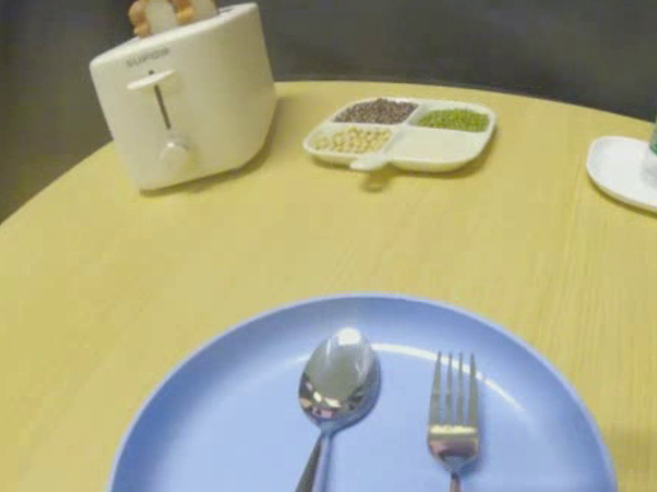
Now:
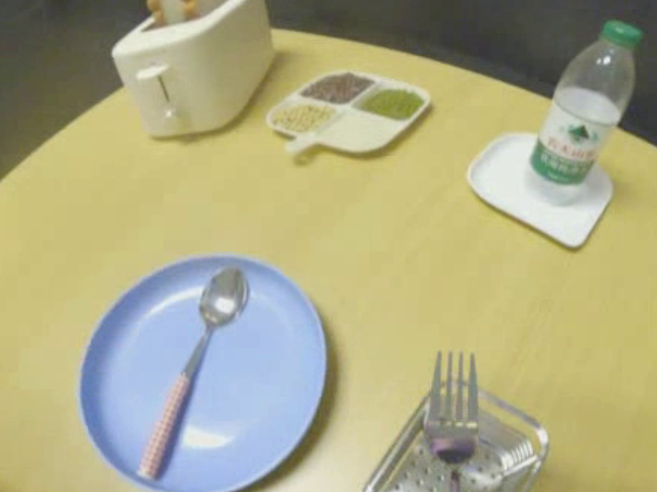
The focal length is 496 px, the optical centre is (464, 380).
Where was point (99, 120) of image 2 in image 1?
[68, 189]
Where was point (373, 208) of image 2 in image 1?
[500, 222]
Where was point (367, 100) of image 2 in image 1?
[422, 119]
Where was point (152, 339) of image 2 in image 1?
[225, 442]
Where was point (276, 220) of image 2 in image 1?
[373, 251]
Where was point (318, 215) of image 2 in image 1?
[432, 238]
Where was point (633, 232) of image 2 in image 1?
out of view
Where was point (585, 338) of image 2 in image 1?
out of view
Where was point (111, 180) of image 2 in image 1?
[100, 248]
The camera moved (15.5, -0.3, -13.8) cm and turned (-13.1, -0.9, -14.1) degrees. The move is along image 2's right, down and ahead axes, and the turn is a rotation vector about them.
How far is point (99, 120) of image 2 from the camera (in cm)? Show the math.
Match in image 1: (68, 189)
Lens distortion: too large to triangulate
Estimated depth ≈ 45.3 cm
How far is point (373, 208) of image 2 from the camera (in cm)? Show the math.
Match in image 1: (500, 222)
Lens distortion: too large to triangulate
Estimated depth ≈ 43.5 cm
